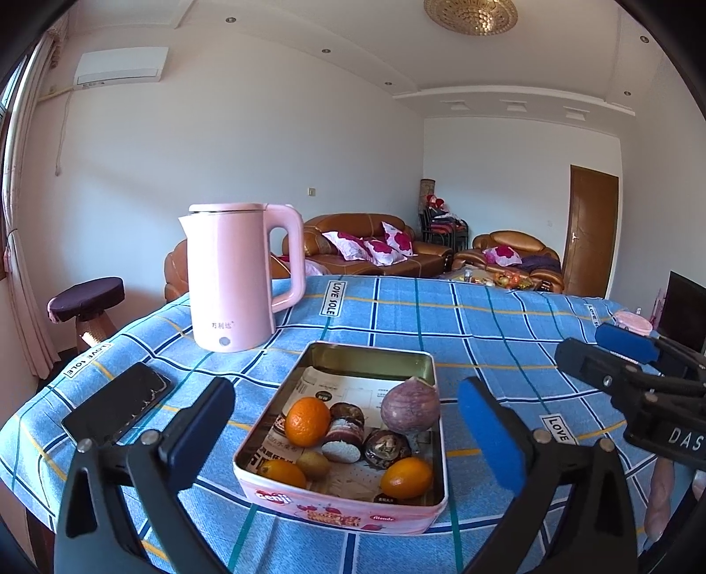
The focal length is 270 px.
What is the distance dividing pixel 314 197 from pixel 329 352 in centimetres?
274.0

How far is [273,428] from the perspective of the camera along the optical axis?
0.747 ft

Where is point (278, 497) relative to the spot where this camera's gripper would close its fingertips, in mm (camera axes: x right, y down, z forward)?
(-45, 99, 14)

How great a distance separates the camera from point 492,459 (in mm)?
72

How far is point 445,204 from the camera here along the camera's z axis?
4.134m

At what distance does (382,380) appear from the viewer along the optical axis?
0.322m

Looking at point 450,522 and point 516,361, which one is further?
point 516,361

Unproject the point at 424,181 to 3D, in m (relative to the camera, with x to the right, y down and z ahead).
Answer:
(1.393, -2.113, 4.267)

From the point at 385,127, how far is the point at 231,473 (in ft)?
13.682

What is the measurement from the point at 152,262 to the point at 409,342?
2.114 m

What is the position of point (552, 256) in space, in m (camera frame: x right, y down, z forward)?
(2.872, -0.628, 2.892)

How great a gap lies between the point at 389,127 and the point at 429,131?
1.104 metres

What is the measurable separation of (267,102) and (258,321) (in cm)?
263.4

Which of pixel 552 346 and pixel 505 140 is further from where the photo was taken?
pixel 505 140

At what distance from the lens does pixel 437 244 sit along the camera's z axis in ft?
12.633

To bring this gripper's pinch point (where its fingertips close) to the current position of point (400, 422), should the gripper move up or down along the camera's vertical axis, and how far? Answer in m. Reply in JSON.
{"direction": "down", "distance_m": 0.058}

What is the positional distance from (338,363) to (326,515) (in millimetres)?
204

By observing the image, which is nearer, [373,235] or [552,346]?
[552,346]

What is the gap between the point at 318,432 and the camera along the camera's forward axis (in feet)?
0.675

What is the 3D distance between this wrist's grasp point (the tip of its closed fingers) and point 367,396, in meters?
0.184

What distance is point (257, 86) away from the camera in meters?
1.883

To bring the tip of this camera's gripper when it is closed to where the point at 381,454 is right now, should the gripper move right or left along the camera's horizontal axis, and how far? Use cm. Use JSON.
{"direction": "right", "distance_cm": 3.0}

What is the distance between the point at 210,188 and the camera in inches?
75.96

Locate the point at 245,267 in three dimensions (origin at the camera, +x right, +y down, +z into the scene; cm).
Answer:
(-14.1, -4.9, 35.9)

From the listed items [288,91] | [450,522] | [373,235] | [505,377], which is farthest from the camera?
[373,235]

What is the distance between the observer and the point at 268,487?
0.142 meters

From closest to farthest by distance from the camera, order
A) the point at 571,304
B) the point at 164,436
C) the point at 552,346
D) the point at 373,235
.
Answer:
the point at 164,436
the point at 552,346
the point at 571,304
the point at 373,235
